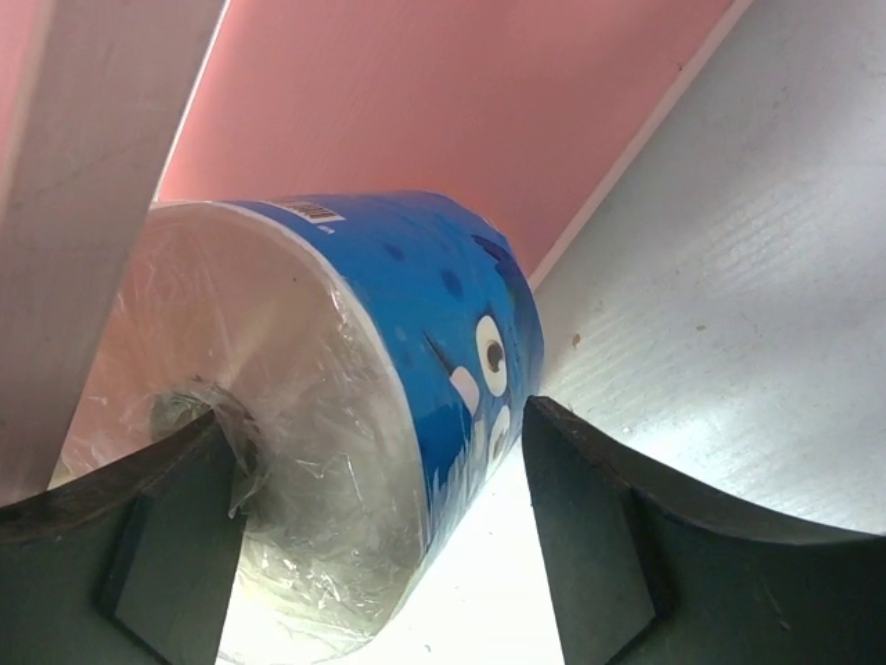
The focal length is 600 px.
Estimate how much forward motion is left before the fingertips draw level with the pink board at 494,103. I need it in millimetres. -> Something like 105 mm.
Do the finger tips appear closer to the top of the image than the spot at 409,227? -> No.
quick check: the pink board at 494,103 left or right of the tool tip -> From what I can see, right.
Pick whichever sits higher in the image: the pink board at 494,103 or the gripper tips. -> The pink board at 494,103 is higher in the image.
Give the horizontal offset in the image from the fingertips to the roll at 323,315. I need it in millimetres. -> 11 mm left to line up with the roll at 323,315.
